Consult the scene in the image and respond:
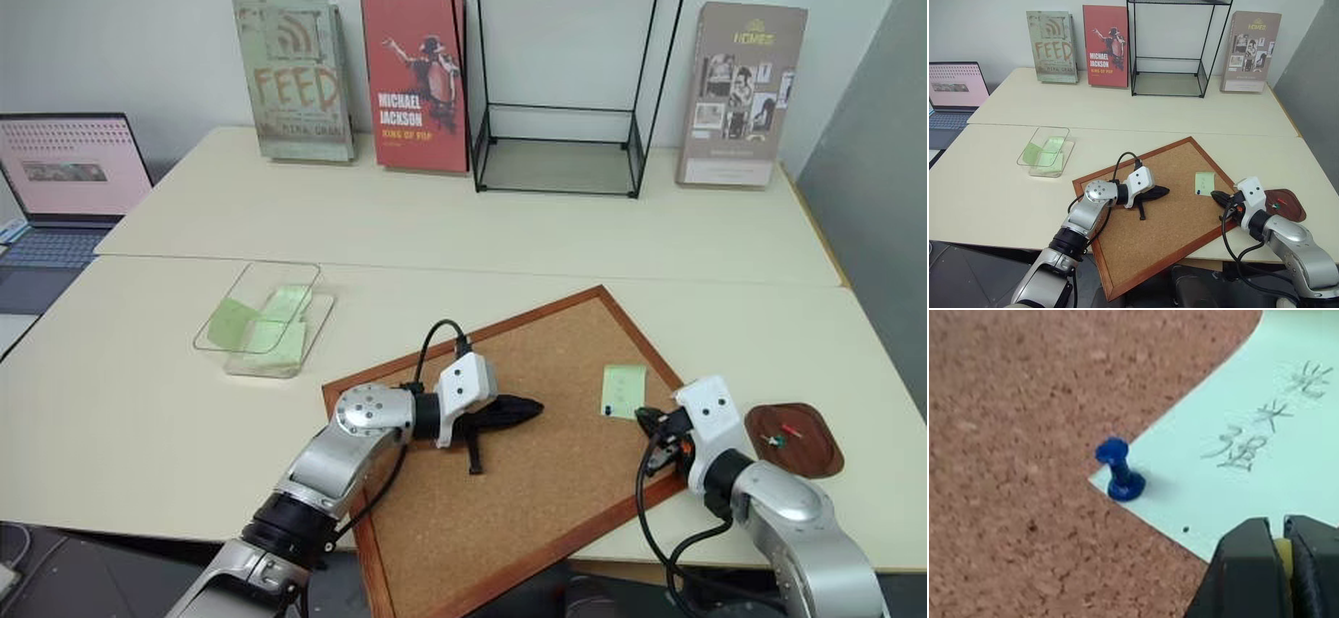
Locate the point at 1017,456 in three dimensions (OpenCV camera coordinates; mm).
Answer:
(-26, -2, 141)

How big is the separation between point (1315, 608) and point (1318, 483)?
5.5 centimetres

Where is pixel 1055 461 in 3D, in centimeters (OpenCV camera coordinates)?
(-1.7, -0.1, 13.8)

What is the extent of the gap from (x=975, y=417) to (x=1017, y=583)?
0.159 ft

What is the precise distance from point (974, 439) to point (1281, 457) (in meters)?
0.07

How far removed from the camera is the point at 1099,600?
0.12 meters

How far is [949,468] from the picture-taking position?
0.14m

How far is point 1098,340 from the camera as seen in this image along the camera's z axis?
6.36 inches

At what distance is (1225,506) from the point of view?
122 mm

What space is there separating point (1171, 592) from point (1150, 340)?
0.07 metres

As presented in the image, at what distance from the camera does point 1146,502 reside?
12.7 cm

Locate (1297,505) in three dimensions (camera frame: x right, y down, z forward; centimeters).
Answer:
(3.3, 0.8, 11.8)

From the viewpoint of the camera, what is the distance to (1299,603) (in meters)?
0.08

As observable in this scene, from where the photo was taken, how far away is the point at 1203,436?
13.5 centimetres

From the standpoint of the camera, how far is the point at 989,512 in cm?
13.2

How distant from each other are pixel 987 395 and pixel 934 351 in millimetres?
25

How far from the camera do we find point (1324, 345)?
0.15m

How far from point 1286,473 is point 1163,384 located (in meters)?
0.04
